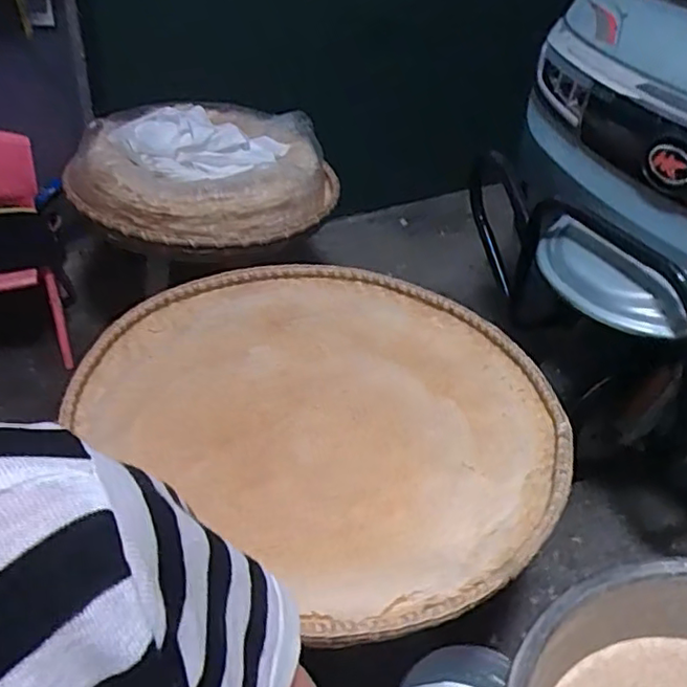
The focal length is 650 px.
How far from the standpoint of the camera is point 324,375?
3.867 feet

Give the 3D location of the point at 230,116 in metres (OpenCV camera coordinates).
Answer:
(-0.338, -0.682, 1.950)

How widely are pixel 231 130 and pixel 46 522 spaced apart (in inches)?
60.27

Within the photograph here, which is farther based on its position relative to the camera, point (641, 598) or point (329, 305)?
point (329, 305)

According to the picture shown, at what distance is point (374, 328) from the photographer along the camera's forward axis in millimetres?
1311

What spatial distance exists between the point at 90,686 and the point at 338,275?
123.2cm

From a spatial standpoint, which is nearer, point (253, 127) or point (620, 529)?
point (620, 529)

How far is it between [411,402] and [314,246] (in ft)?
4.377

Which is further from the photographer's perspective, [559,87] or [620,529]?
[620,529]

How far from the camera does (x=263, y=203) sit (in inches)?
59.30

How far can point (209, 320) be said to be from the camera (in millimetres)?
1318

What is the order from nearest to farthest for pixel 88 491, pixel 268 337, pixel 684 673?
pixel 88 491 < pixel 684 673 < pixel 268 337

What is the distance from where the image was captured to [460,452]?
3.433 ft

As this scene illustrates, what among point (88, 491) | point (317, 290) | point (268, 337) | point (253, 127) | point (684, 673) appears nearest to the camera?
point (88, 491)

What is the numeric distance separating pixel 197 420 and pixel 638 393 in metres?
0.887

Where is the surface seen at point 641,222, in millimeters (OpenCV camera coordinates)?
(534, -217, 1163)

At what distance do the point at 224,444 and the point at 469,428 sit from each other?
0.408 metres

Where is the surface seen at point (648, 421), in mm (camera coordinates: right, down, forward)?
(640, 163, 1359)

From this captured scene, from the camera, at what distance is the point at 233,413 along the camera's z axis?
1.068 metres

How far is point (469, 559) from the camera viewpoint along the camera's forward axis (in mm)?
908

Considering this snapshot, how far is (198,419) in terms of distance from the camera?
40.82 inches

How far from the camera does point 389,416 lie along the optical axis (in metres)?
1.109

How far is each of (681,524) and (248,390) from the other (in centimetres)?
100.8
